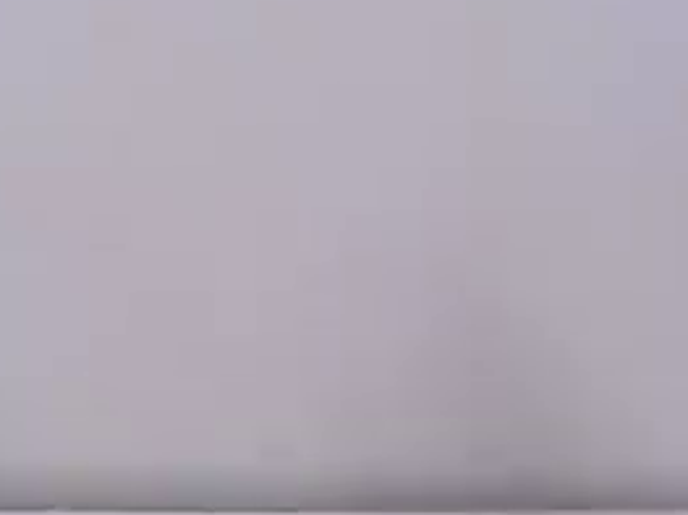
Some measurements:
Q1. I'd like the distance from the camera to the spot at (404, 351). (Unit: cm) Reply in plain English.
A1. From where the picture was taken, the spot at (404, 351) is about 53.4cm away.

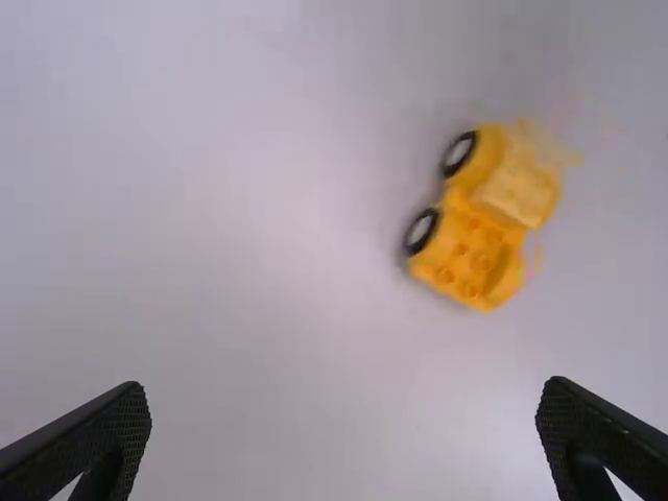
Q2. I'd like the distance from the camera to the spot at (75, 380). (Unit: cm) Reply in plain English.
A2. From where the picture was taken, the spot at (75, 380) is about 18.4cm away.

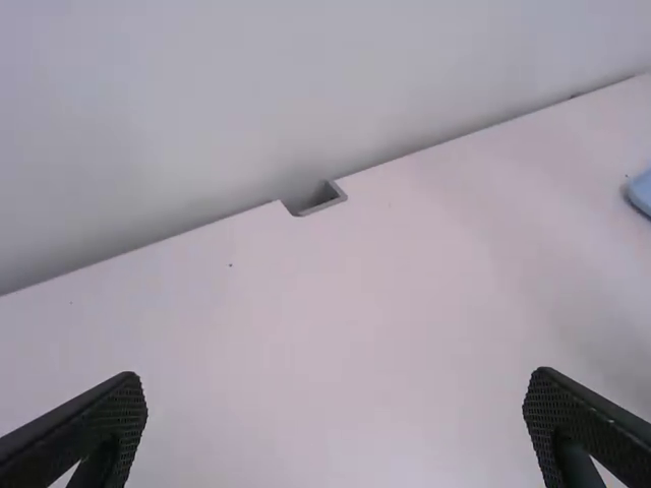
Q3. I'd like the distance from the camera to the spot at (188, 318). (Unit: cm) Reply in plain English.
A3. From where the picture was taken, the spot at (188, 318) is about 30.7cm away.

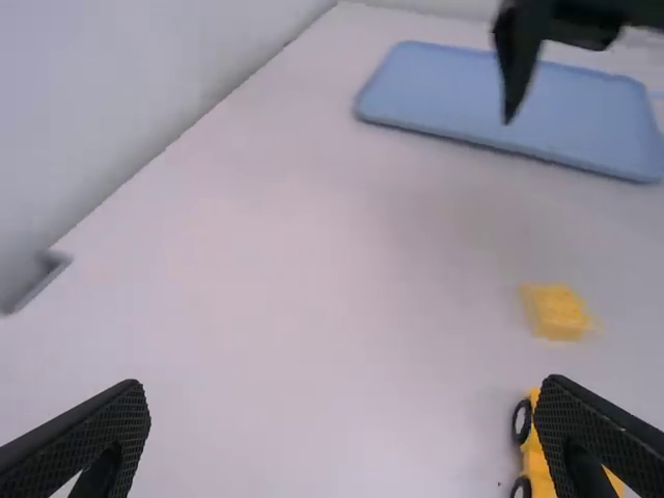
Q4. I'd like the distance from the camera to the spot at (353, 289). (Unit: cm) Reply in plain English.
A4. From where the picture was taken, the spot at (353, 289) is about 34.1cm away.

